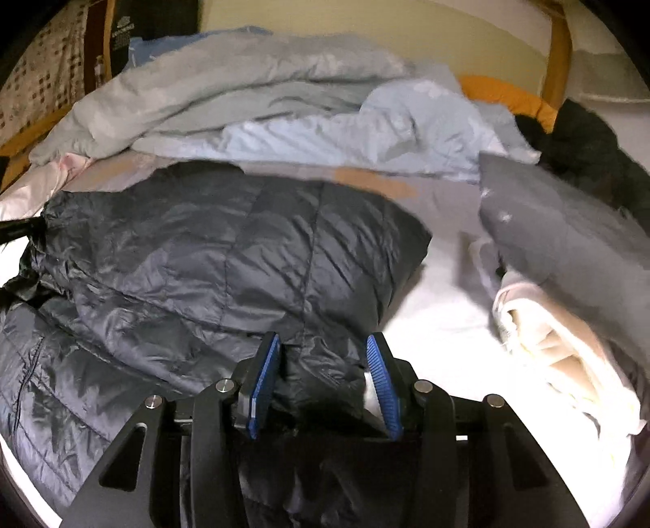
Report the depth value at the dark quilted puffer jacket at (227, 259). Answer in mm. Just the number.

139

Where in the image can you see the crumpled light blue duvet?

(284, 105)

